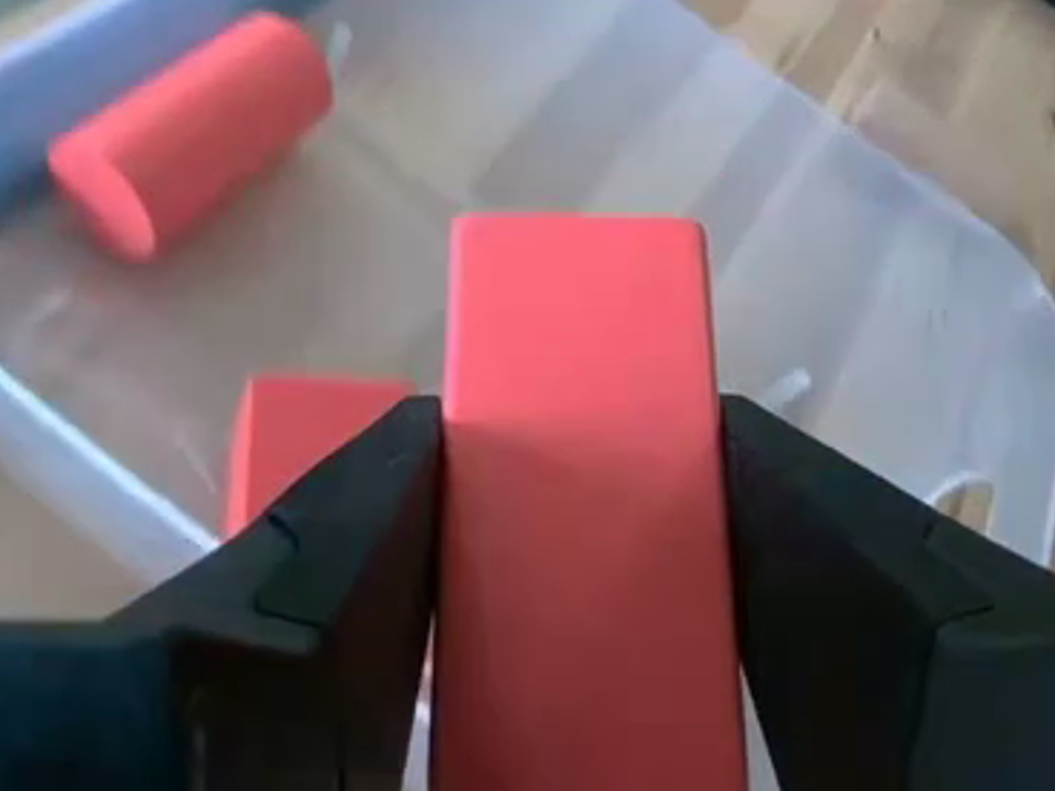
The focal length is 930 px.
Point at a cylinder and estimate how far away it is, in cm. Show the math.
Location: (190, 127)
Edge pixels: (80, 215), (325, 55)
Size in pixels = sqrt((325 - 80)**2 + (215 - 55)**2) = 293 px
Actual size ~ 6.6 cm
Distance = focal length * actual size / size in pixels = 930 * 6.6 / 293 = 20.9 cm
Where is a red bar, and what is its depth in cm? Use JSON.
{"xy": [577, 434], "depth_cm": 9.6}
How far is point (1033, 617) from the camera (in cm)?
6.1
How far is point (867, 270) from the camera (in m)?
0.292
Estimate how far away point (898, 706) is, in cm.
6.5
